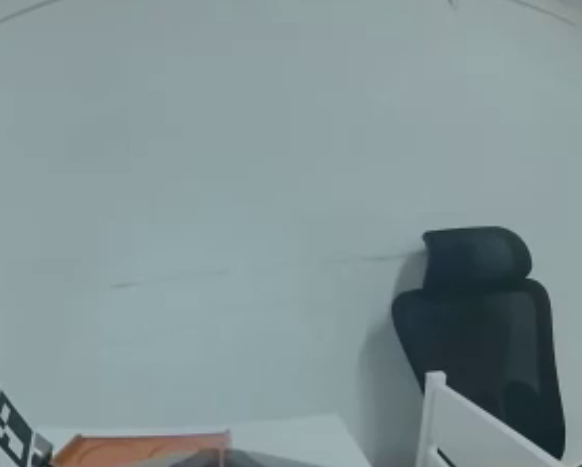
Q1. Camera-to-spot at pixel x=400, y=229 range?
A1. 0.927 m

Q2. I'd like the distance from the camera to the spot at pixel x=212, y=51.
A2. 0.915 m

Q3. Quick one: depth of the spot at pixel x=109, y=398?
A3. 0.726 m

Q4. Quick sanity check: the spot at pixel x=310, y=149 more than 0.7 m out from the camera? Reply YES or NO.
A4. YES

